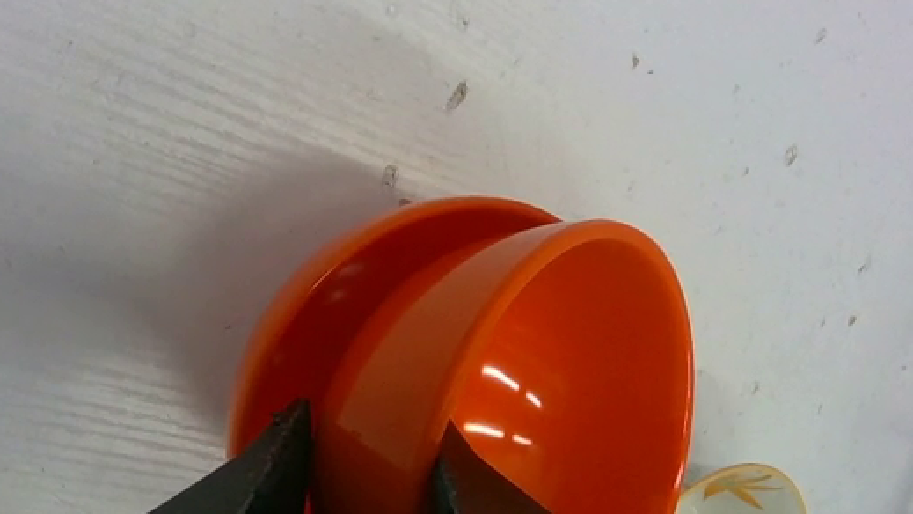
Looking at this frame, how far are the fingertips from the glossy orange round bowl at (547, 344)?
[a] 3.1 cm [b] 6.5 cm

[b] 6.5 cm

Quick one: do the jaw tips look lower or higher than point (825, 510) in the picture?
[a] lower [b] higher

[b] higher

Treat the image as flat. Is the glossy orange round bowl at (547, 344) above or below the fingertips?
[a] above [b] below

[a] above

